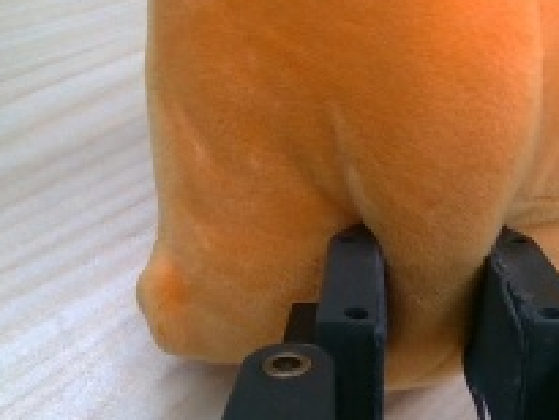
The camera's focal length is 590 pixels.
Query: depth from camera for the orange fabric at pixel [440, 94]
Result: Around 0.073 metres
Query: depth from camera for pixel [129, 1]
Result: Around 0.243 metres
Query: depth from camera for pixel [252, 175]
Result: Around 0.091 metres
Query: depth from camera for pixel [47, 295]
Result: Around 0.155 metres
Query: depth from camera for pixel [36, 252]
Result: Around 0.163 metres
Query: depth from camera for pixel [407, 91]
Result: Around 0.074 metres
